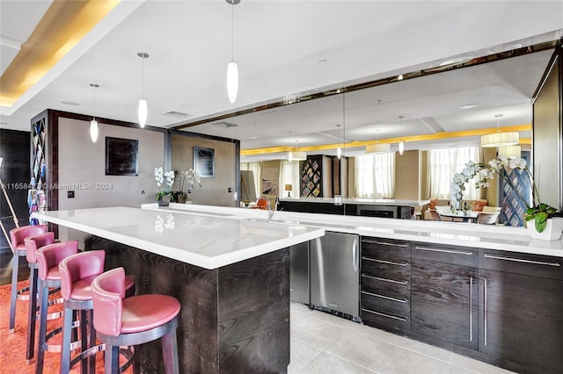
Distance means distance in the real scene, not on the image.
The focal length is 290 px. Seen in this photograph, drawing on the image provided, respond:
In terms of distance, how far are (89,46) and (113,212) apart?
1.59 m

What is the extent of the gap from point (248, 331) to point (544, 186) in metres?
2.51

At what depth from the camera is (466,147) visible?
101 inches

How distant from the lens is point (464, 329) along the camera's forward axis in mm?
2189

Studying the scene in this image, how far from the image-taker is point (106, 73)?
9.55ft

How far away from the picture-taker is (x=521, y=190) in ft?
7.79

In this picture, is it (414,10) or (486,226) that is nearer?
(414,10)

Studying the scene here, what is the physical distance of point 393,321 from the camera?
2512mm

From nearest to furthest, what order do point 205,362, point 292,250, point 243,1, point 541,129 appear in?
point 205,362, point 243,1, point 541,129, point 292,250

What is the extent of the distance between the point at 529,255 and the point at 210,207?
407cm

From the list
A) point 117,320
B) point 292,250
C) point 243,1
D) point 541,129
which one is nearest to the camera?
point 117,320

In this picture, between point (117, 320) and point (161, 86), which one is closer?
point (117, 320)

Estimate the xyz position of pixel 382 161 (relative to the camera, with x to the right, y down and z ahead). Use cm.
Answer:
(105, -27, 303)

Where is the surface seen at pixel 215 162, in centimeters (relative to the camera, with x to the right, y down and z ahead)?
(-118, -44, 523)

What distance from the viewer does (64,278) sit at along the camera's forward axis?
1.51m

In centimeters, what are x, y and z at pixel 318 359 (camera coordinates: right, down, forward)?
(28, 130, 218)

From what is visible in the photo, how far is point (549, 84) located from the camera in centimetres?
232

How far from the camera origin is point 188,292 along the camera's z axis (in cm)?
158

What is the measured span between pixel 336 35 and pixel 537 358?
263cm

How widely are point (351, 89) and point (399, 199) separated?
1.35m

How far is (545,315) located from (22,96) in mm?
6097

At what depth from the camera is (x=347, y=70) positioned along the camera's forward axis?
2.86 metres

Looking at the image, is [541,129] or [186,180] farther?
[186,180]
